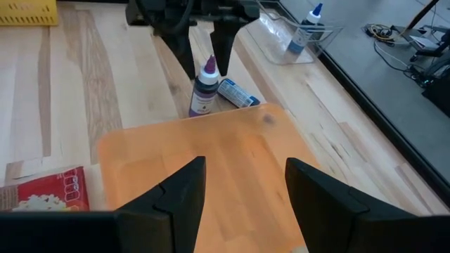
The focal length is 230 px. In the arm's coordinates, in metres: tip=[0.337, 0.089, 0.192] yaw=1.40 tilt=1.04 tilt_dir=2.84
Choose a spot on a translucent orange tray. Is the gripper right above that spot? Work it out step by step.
Translucent orange tray: at (247, 138)
Going straight down, the gripper lands at: (195, 249)
Gap right in the picture: about 0.073 m
Gap up in the picture: about 0.171 m
Picture right, in the arm's axes = (cos(yaw), sin(yaw)) = (cos(1.40), sin(1.40)) = (0.170, 0.985)
Picture up, in the arm's axes = (-sin(yaw), cos(yaw)) = (-0.985, 0.170)
Move = gap right * picture right + gap up * picture up = 0.073 * (0.170, 0.985) + 0.171 * (-0.985, 0.170) = (-0.156, 0.101) m
New position = tip + move = (0.337, 0.089) + (-0.156, 0.101) = (0.181, 0.190) m
Distance to move = sqrt((-0.156)^2 + 0.101^2) = 0.186 m
Lined up (within 0.02 m)? 0.186 >= 0.02, so no
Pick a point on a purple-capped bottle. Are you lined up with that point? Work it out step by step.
Purple-capped bottle: at (207, 79)
Going straight down, the gripper lands at: (195, 249)
Gap right in the picture: about -0.012 m (measured parallel to the ground, though from here the point appears right of the landing spot)
Gap up in the picture: about 0.194 m
Picture right, in the arm's axes = (cos(yaw), sin(yaw)) = (cos(1.40), sin(1.40)) = (0.170, 0.985)
Picture up, in the arm's axes = (-sin(yaw), cos(yaw)) = (-0.985, 0.170)
Move = gap right * picture right + gap up * picture up = -0.012 * (0.170, 0.985) + 0.194 * (-0.985, 0.170) = (-0.193, 0.021) m
New position = tip + move = (0.337, 0.089) + (-0.193, 0.021) = (0.144, 0.110) m
Distance to move = sqrt((-0.193)^2 + 0.021^2) = 0.194 m
Lined up (within 0.02 m)? 0.194 >= 0.02, so no
